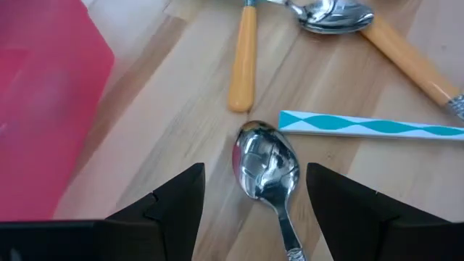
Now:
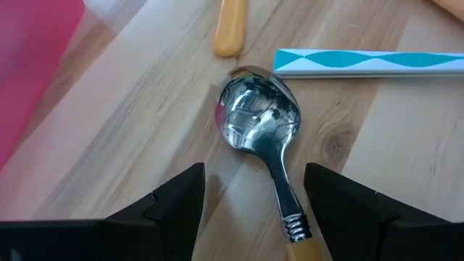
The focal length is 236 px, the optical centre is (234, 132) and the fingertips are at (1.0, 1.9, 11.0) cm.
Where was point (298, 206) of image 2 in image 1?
[299, 241]
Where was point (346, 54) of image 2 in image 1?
[335, 119]
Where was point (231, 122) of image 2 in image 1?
[244, 165]
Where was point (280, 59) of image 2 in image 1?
[283, 119]
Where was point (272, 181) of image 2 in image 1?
[278, 221]
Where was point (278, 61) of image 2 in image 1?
[282, 122]
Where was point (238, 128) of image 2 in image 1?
[250, 173]
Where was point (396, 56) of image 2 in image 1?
[373, 123]
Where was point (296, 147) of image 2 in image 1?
[296, 194]
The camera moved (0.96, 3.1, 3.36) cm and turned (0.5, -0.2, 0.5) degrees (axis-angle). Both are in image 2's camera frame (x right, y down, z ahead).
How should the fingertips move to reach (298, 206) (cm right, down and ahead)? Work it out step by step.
Match in image 1: (299, 241)
Lens distortion: small
Without the rotation = (299, 241) rotated by (-0.5, 0.2, -0.5) degrees = (301, 243)
Disparity in y = 243 - 206 = 37 px
Pixels from centre = 243 - 132 = 111 px
Depth = (focal length * move down - pixels from centre * move ahead) / disparity = (236 * 3.1 - 111 * 3.36) / 37 = (731.6 - 372.96) / 37 = 358.64 / 37 = 9.7 cm
Right of the camera = (x - centre x) * depth / focal length = (298 - 234) * 9.7 / 236 = 2.6 cm
Down from the camera = (y - centre y) * depth / focal length = (206 - 132) * 9.7 / 236 = 3.0 cm
From the fingertips = (right, down, depth) - fingertips = (2.6, 3.0, 9.7) - (1.0, 1.9, 11.0) = (1.6, 1.1, -1.3) cm
Would closing now pinch that exact spot? yes
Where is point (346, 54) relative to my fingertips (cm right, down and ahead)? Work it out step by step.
Match in image 1: (335, 119)
Lens distortion: small
Without the rotation = (335, 119) rotated by (-0.5, 0.2, -0.5) degrees = (336, 120)
Disparity in y = 120 - 54 = 66 px
Pixels from centre = 120 - 132 = -12 px
Depth = (focal length * move down - pixels from centre * move ahead) / disparity = (236 * 3.1 - (-12) * 3.36) / 66 = (731.6 - (-40.32)) / 66 = 771.92 / 66 = 11.7 cm
Right of the camera = (x - centre x) * depth / focal length = (346 - 234) * 11.7 / 236 = 5.6 cm
Down from the camera = (y - centre y) * depth / focal length = (54 - 132) * 11.7 / 236 = -3.9 cm
From the fingertips = (right, down, depth) - fingertips = (5.6, -3.9, 11.7) - (1.0, 1.9, 11.0) = (4.6, -5.8, 0.7) cm
Would closing now pinch that exact spot? no
